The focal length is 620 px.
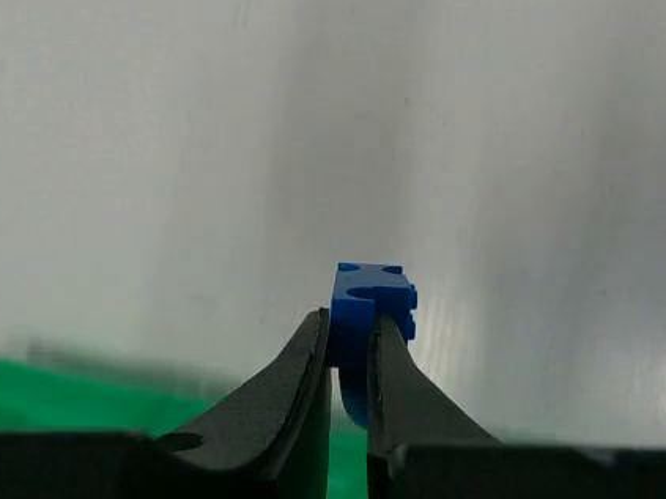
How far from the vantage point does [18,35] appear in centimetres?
40.6

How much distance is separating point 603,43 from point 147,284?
283mm

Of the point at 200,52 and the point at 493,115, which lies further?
the point at 200,52

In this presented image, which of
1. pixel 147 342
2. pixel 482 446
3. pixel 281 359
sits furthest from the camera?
pixel 147 342

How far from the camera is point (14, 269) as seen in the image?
0.397m

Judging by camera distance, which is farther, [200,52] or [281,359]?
[200,52]

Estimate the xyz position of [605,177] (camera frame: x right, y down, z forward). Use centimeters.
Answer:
(13.6, -3.6, 29.8)

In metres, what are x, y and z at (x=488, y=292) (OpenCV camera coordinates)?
(0.080, 0.022, 0.312)

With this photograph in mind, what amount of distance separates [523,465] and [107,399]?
1.066 feet

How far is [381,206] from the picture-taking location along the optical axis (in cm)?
33.1

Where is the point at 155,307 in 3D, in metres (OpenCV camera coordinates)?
(-0.103, 0.034, 0.367)

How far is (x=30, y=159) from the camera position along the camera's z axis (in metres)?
0.398

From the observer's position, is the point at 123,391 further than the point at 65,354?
No

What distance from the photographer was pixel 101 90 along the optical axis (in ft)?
1.265

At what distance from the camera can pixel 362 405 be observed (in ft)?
0.470

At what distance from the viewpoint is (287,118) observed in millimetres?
349

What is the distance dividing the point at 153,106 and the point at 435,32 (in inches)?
6.73

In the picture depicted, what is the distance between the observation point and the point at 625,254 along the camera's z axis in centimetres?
29.3

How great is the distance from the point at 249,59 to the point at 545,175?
17.9 centimetres

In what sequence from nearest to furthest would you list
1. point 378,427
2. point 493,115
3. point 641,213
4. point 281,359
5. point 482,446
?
point 482,446 → point 378,427 → point 281,359 → point 641,213 → point 493,115

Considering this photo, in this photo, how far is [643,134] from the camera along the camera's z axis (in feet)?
0.964

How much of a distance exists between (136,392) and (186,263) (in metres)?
0.078

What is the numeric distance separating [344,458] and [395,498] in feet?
0.829
